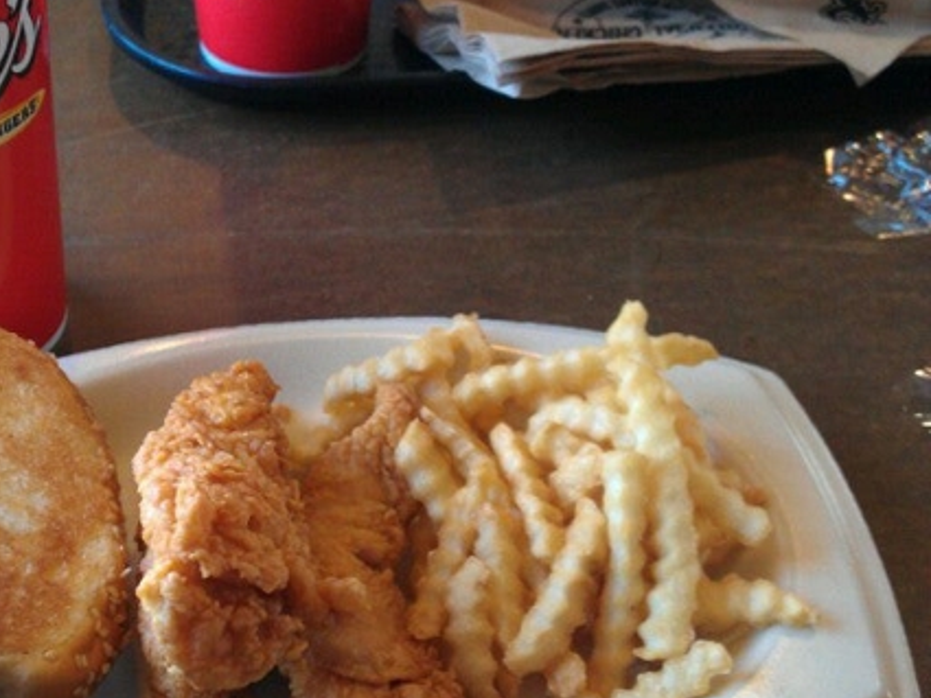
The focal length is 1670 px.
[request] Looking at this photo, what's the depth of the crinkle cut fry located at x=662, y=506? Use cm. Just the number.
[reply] 43.0
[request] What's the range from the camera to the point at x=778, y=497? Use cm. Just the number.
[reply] 46.6
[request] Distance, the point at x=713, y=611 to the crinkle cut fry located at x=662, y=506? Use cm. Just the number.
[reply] 3.0
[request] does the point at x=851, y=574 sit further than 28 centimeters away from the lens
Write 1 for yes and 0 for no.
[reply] 1
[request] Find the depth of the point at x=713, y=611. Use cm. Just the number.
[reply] 43.1
